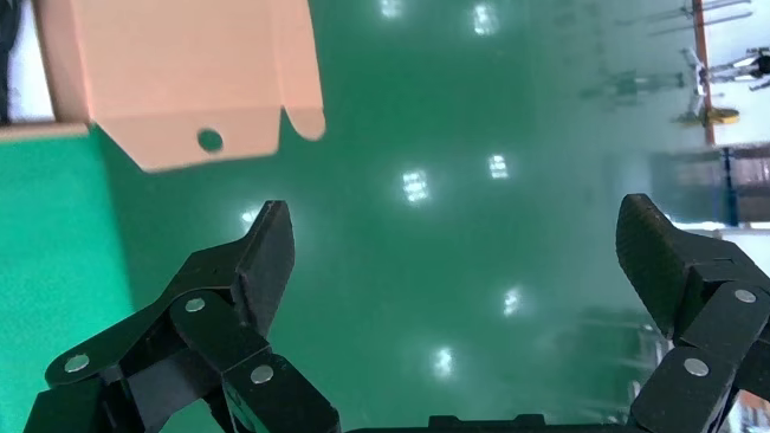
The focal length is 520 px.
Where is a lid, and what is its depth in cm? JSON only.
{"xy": [176, 26], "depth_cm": 45.6}
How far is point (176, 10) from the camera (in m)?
0.46
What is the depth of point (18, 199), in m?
0.39
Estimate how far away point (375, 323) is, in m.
0.66
